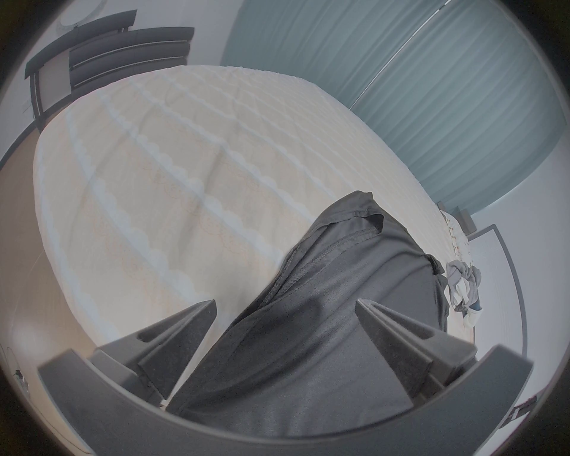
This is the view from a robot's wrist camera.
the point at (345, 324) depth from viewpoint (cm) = 15.2
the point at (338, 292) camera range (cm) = 16.6
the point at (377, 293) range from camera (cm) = 19.4
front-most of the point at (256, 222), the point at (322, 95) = point at (256, 222)
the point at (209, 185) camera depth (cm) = 15.7
